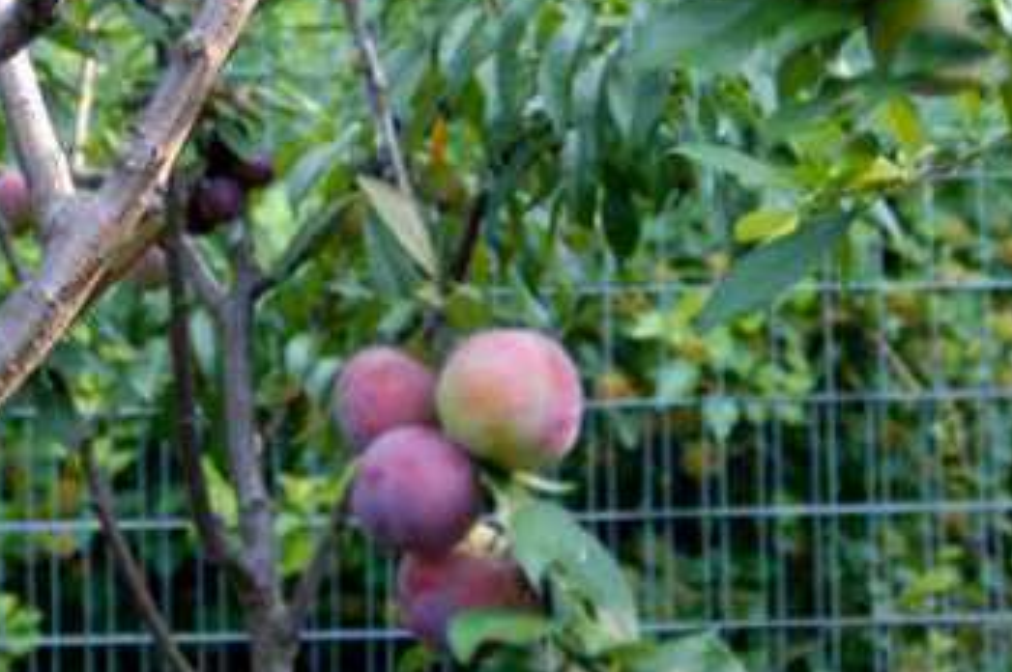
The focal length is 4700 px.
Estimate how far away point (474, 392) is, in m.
1.578
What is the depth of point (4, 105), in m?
2.262
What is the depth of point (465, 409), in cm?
157.9
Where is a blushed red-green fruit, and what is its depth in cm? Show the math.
Pixel: (511, 398)
Endpoints: (445, 360), (575, 438)
Apparent size = √((575 − 445)² + (438 − 360)²) = 152 px
Real size ≈ 5.1 cm
Depth = focal length × real size / apparent size = 4700 × 5.1 / 152 = 157.7 cm
